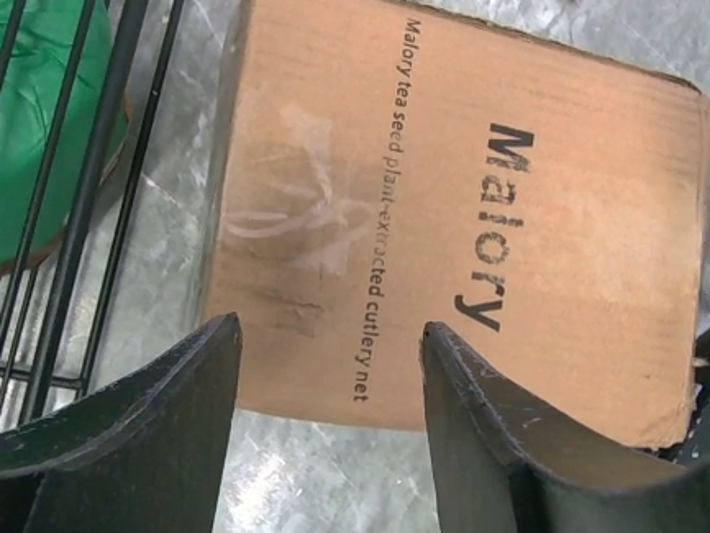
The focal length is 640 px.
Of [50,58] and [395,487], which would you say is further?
[395,487]

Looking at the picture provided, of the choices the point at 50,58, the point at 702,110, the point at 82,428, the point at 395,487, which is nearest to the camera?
the point at 82,428

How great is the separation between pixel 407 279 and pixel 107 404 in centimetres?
16.7

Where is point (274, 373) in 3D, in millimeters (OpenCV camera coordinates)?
(-29, 38, 232)

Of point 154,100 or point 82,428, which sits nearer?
point 82,428

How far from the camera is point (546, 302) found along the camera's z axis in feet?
0.875

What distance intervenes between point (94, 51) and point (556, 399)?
0.216 metres

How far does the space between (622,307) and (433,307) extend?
0.089 metres

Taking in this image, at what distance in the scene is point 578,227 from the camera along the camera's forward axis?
27.3 cm

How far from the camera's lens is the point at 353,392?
0.241 m

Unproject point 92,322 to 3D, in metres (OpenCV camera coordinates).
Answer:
(-0.126, 0.027, 0.308)

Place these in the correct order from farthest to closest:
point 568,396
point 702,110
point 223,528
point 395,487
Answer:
point 395,487 > point 223,528 > point 702,110 > point 568,396

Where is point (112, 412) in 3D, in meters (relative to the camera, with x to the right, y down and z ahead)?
(-0.034, 0.020, 0.089)

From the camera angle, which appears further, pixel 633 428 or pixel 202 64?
pixel 202 64

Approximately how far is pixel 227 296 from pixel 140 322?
0.107 metres

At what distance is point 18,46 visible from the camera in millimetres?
188

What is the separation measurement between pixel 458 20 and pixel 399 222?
89 mm

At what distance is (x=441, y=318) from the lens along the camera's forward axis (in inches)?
9.94

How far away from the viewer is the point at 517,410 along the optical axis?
0.300 ft

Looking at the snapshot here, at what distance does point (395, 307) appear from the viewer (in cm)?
24.7

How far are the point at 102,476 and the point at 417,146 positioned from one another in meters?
0.202

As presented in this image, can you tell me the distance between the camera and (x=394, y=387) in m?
0.245

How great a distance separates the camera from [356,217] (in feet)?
0.802
